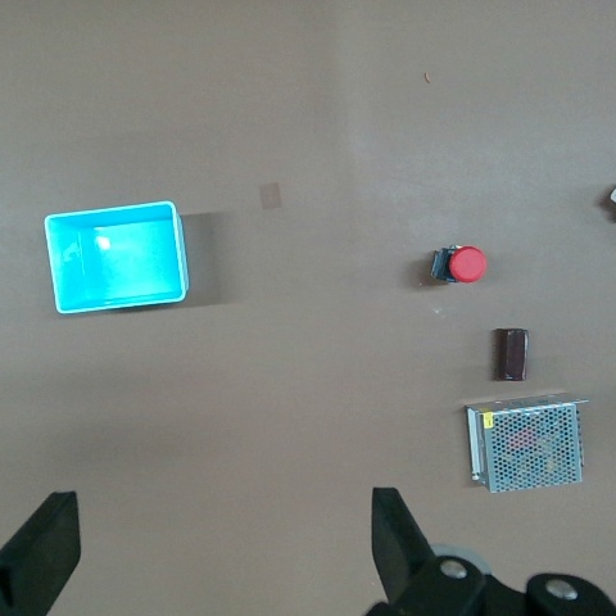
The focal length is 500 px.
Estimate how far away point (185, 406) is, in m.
0.621
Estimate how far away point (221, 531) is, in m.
0.634
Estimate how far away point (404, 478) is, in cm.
62.2
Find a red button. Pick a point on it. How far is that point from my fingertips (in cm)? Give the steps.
Where the fingertips would meet: at (228, 501), depth ≈ 16.4 cm
Red button: at (467, 262), depth ≈ 52.5 cm
Ahead = object depth - fingertip depth = 52.5 - 16.4 = 36.1 cm
Right of the fingertips ≈ 23.1 cm
Down from the fingertips ≈ -11.6 cm
Distance = √(ahead² + right² + down²) = √(36.1² + 23.1² + (-11.6)²) = 44.4 cm
